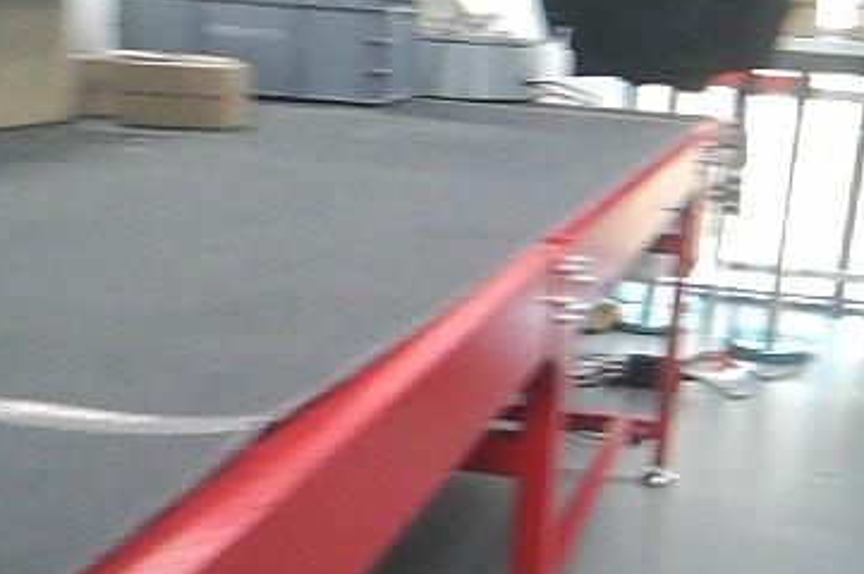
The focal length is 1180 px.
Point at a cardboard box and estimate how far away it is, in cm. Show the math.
Pixel: (173, 92)
Opposite edges: (116, 90), (252, 90)
Size in pixels = 252 - 116 = 136 px
Real size ≈ 21.1 cm
Distance = focal length * real size / size in pixels = 1180 * 21.1 / 136 = 183.1 cm
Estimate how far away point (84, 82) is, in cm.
190.9
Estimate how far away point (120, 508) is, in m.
0.52
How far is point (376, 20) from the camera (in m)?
2.48
